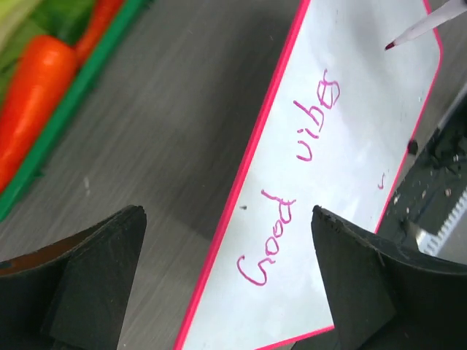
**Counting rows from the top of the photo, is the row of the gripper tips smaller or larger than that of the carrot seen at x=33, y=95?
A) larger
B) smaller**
A) larger

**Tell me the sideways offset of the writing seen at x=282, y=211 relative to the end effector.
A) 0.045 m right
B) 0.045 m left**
A) 0.045 m right

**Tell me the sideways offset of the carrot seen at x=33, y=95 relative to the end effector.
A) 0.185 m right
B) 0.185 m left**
B) 0.185 m left

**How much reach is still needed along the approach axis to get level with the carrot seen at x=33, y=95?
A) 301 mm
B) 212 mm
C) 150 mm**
C) 150 mm

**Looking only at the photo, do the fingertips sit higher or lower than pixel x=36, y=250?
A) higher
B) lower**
A) higher

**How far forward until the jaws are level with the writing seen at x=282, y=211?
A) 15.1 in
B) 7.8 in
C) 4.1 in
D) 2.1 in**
D) 2.1 in

